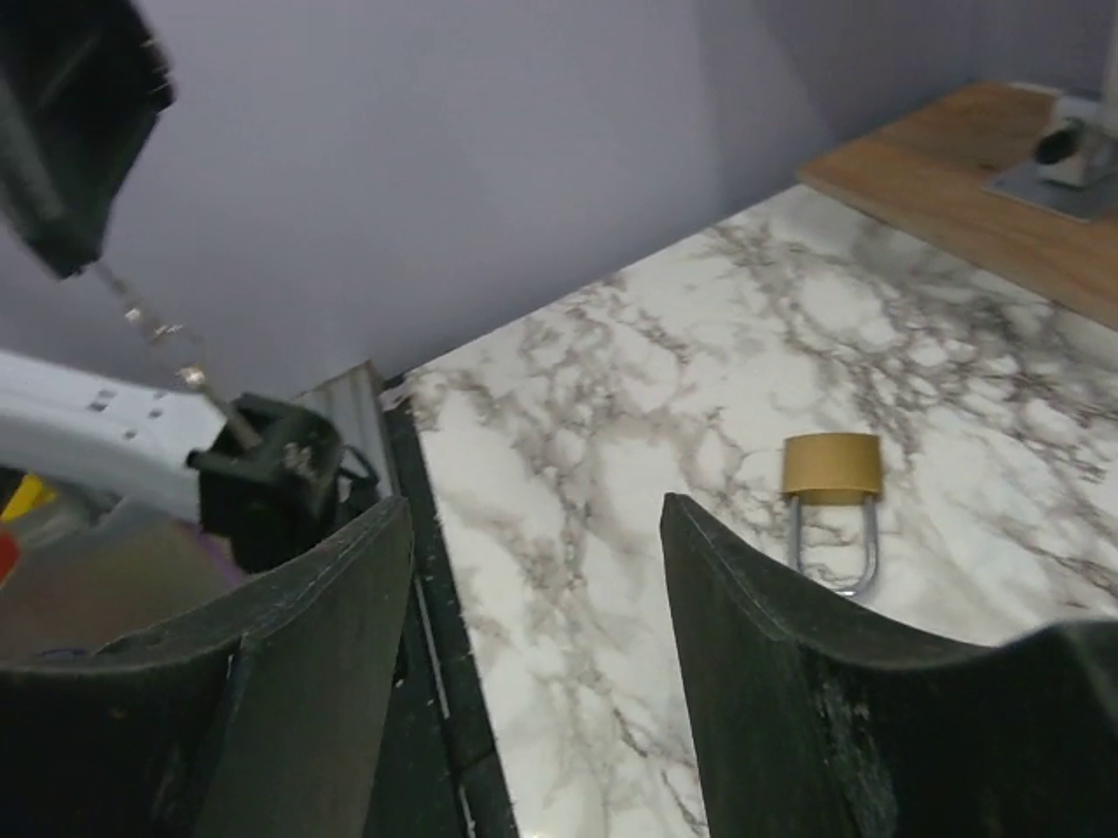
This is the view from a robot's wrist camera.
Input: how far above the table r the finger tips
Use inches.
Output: The drop is 9.3 inches.
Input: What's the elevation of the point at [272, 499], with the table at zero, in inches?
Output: Its height is 4.7 inches.
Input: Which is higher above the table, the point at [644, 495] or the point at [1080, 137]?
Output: The point at [1080, 137] is higher.
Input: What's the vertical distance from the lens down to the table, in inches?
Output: It's 13.4 inches up.
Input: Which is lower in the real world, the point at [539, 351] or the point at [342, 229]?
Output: It's the point at [539, 351].
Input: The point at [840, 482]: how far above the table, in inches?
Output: It's 0.7 inches up.
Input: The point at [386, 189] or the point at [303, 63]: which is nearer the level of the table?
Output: It's the point at [386, 189].
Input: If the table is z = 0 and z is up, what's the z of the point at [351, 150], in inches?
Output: Its height is 7.7 inches.
